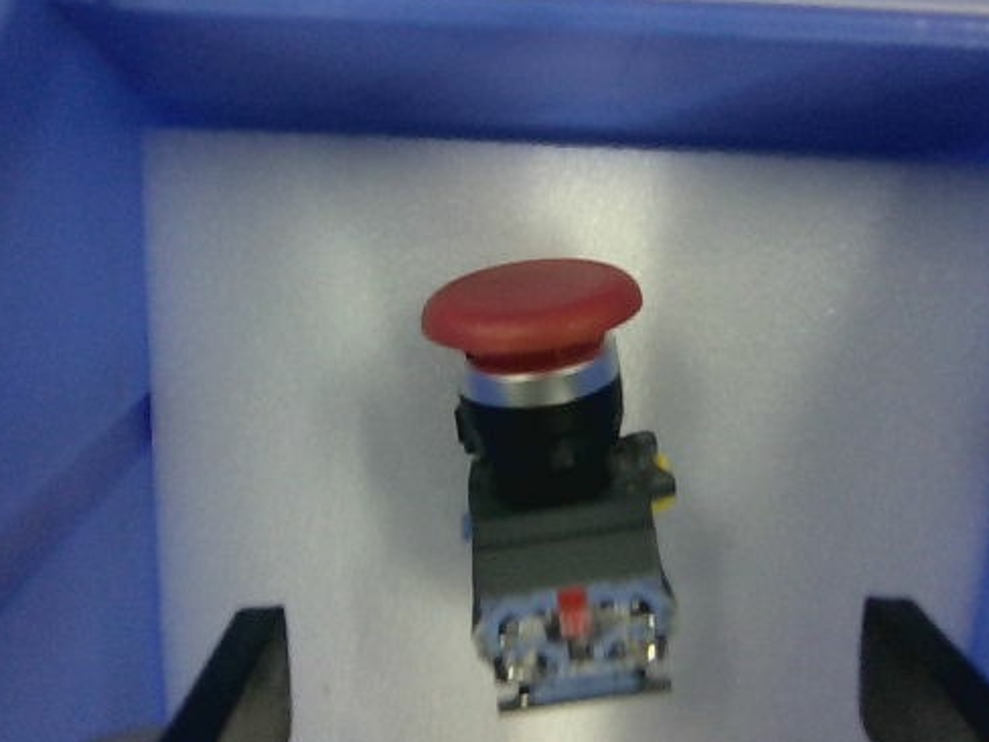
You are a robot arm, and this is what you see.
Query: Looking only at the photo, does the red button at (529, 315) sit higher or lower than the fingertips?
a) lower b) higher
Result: b
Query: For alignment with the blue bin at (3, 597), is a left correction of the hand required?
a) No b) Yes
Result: b
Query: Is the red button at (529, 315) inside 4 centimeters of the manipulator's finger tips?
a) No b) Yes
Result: a
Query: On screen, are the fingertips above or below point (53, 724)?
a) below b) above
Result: b
